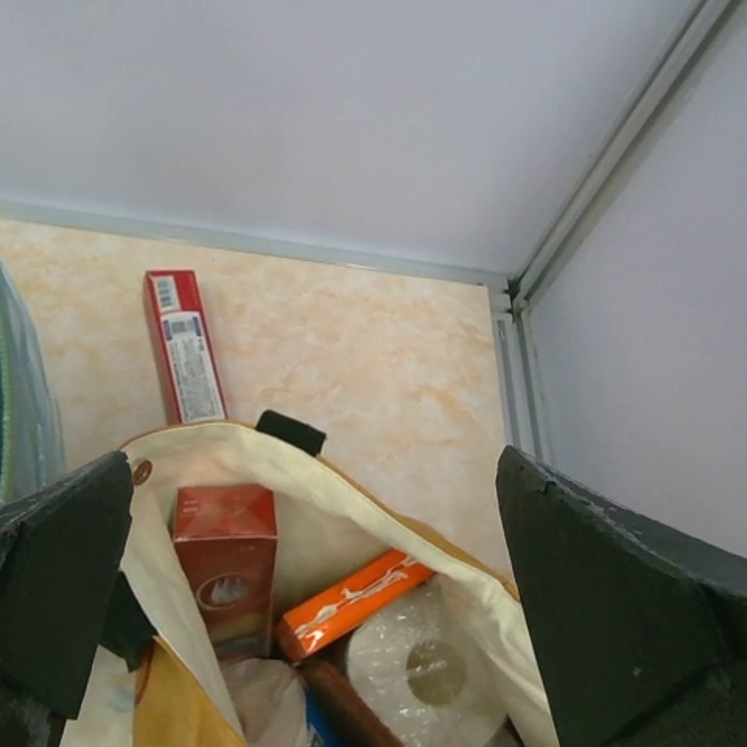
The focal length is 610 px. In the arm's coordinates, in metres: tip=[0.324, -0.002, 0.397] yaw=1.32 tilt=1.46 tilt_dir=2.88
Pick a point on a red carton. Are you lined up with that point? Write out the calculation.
Red carton: at (223, 525)
Spot straight below the gripper: (248, 661)
Error right in the picture: about -0.023 m
Error up in the picture: about 0.052 m
Picture right, in the arm's axes = (cos(yaw), sin(yaw)) = (cos(1.32), sin(1.32)) = (0.248, 0.969)
Picture up, in the arm's axes = (-sin(yaw), cos(yaw)) = (-0.969, 0.248)
Move = error right * picture right + error up * picture up = -0.023 * (0.248, 0.969) + 0.052 * (-0.969, 0.248) = (-0.056, -0.009) m
Target = tip + move = (0.324, -0.002) + (-0.056, -0.009) = (0.268, -0.011) m
Distance to move = sqrt((-0.056)^2 + (-0.009)^2) = 0.057 m
Lined up (within 0.02 m)? 0.057 >= 0.02, so no
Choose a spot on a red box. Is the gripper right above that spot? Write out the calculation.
Red box: at (178, 322)
Spot straight below the gripper: (248, 661)
Error right in the picture: about -0.085 m
Error up in the picture: about 0.290 m
Picture right, in the arm's axes = (cos(yaw), sin(yaw)) = (cos(1.32), sin(1.32)) = (0.248, 0.969)
Picture up, in the arm's axes = (-sin(yaw), cos(yaw)) = (-0.969, 0.248)
Move = error right * picture right + error up * picture up = -0.085 * (0.248, 0.969) + 0.290 * (-0.969, 0.248) = (-0.302, -0.010) m
Target = tip + move = (0.324, -0.002) + (-0.302, -0.010) = (0.022, -0.012) m
Distance to move = sqrt((-0.302)^2 + (-0.010)^2) = 0.302 m
Lined up (within 0.02 m)? 0.302 >= 0.02, so no
